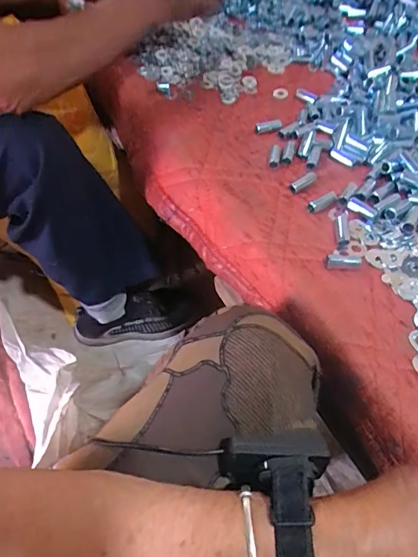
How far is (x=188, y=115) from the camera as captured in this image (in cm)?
59.5

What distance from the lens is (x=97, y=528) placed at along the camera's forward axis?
10.39 inches

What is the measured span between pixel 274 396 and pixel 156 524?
11.9 centimetres

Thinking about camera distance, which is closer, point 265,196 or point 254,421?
point 254,421

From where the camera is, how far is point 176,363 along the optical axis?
34.6cm

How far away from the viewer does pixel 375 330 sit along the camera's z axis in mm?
387

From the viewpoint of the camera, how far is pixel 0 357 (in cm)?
87.6

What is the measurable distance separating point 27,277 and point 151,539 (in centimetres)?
82.7

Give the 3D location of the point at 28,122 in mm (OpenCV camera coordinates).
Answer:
(-217, -188, 510)

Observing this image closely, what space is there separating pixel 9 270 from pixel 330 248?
833 mm

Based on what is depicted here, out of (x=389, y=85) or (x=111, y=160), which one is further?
(x=111, y=160)

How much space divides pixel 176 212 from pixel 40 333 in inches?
20.87

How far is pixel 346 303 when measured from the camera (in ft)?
1.34

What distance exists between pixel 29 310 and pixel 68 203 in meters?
0.47

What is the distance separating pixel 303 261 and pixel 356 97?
0.973 feet

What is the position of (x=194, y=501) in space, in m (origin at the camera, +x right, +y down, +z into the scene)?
(-0.010, 0.143, 0.273)

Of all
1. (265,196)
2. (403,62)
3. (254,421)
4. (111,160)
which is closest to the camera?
(254,421)

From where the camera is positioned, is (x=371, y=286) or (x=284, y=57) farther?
(x=284, y=57)

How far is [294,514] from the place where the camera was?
0.25m

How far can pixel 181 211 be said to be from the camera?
539 mm

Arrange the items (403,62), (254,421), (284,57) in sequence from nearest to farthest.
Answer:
(254,421), (403,62), (284,57)

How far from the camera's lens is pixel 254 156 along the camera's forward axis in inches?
21.11

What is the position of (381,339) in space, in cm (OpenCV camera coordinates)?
(15.5, 5.4, 38.0)
